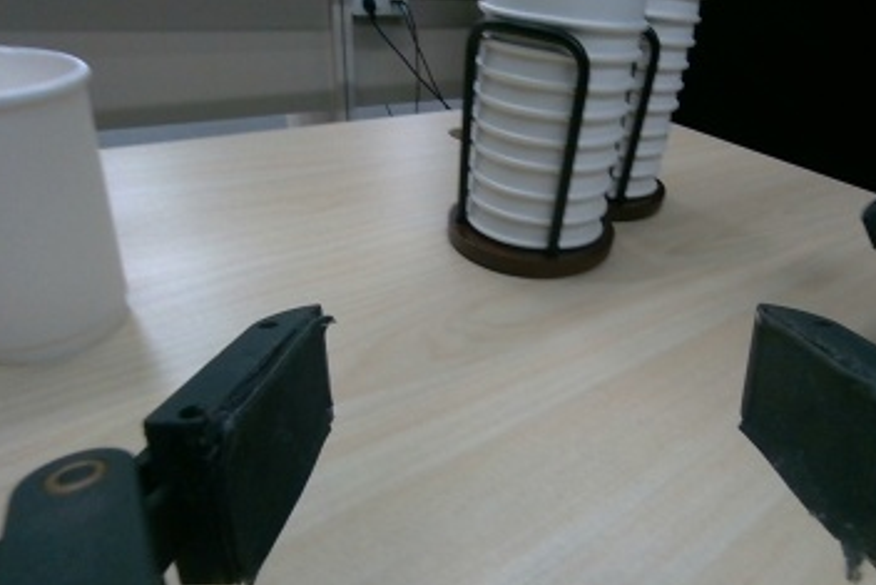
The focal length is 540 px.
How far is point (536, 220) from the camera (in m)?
0.303
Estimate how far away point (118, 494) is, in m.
0.057
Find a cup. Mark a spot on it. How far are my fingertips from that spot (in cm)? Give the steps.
Where the fingertips would meet: pixel (541, 330), depth ~ 11.4 cm
Cup: pixel (31, 207), depth ~ 19.1 cm
Ahead = object depth - fingertip depth = 19.1 - 11.4 = 7.7 cm
Right of the fingertips ~ -17.5 cm
Down from the fingertips ~ -3.8 cm
Straight-line distance = sqrt(ahead**2 + right**2 + down**2) = sqrt(7.7**2 + (-17.5)**2 + (-3.8)**2) = 19.5 cm
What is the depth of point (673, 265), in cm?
34.3
